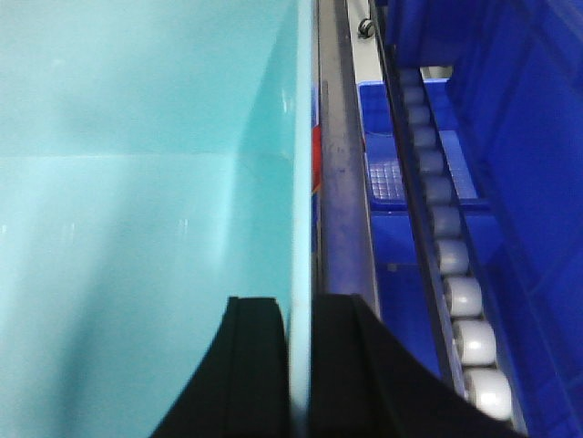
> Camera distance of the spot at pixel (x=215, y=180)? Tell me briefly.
The depth is 22.8 centimeters.
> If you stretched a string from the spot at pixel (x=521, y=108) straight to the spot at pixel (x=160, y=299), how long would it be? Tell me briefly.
I'd say 30.3 centimeters.
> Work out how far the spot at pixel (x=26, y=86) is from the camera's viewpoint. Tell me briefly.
22.5 centimeters from the camera.
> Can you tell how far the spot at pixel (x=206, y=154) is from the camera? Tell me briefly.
The spot at pixel (x=206, y=154) sits about 23.4 centimeters away.
